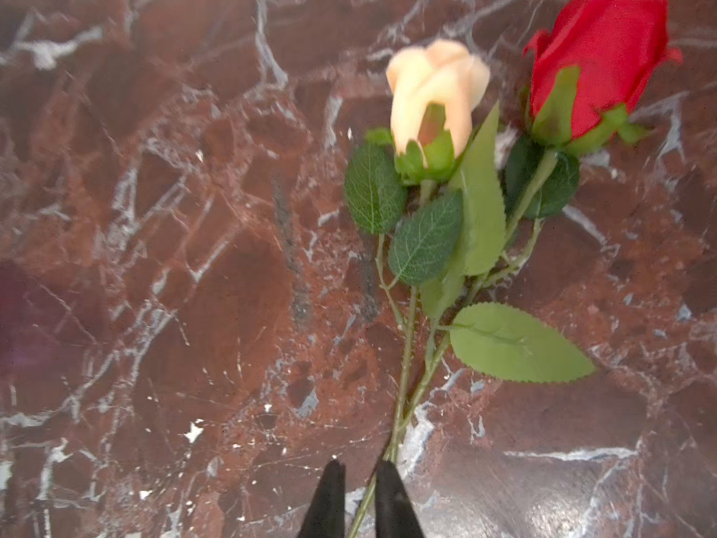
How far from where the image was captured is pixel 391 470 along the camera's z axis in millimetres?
86

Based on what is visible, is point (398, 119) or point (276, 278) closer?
point (398, 119)

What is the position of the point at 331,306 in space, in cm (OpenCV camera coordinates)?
(-1.6, 2.1, 20.0)

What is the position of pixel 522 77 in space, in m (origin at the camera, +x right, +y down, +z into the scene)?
(0.090, -0.098, 0.193)

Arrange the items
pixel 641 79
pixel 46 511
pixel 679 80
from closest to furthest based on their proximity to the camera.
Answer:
pixel 641 79 → pixel 679 80 → pixel 46 511

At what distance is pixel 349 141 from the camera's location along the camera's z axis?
0.689ft

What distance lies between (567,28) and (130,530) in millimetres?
346

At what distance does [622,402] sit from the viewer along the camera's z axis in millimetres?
165

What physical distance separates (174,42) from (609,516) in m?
0.369

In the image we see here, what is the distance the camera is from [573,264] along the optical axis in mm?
176

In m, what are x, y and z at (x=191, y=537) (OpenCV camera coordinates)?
(-0.100, 0.152, 0.201)

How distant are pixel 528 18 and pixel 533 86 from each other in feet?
0.207

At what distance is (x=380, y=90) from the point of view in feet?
0.688

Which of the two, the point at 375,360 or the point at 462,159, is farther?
the point at 375,360

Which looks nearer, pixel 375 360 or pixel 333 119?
pixel 375 360

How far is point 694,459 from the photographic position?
0.156 metres

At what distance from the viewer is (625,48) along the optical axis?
0.461 feet

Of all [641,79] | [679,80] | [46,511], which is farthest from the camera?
[46,511]

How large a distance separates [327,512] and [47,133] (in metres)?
0.331

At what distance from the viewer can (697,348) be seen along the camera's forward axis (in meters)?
0.161

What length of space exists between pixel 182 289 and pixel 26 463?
163mm

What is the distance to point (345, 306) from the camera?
0.198 metres

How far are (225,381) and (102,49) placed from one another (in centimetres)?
24.9
